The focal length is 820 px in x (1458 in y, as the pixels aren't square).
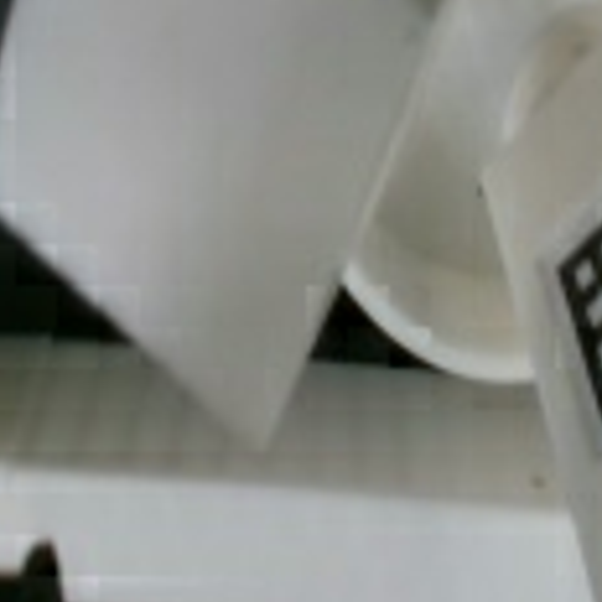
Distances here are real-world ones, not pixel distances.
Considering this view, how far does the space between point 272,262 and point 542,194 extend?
0.236 feet

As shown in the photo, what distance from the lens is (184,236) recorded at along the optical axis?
0.086 meters

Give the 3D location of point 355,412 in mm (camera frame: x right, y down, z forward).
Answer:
(13, 15, 191)

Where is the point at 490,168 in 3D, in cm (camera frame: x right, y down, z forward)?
(3.6, -1.4, 15.2)

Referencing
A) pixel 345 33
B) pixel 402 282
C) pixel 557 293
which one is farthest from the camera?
pixel 402 282

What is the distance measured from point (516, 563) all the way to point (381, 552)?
0.096ft

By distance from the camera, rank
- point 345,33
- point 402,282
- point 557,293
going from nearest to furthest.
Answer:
point 345,33
point 557,293
point 402,282

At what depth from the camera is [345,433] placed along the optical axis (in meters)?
0.187

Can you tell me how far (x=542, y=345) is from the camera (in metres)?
0.131

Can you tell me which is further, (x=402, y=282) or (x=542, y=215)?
(x=402, y=282)

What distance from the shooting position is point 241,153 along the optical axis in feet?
0.274

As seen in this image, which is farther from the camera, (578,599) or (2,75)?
(578,599)

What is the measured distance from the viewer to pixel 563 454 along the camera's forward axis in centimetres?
12.1

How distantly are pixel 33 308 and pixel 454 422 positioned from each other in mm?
101

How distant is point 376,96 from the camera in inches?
3.17

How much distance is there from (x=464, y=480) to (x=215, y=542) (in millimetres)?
54

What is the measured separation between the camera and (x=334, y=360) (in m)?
0.202

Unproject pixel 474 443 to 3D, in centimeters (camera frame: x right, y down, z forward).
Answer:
(4.0, 1.8, 18.6)

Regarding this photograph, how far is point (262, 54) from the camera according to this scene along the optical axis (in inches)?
3.18

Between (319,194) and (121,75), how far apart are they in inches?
0.82

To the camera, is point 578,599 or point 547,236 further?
point 578,599

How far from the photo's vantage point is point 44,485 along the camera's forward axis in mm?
177

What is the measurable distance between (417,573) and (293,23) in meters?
0.115
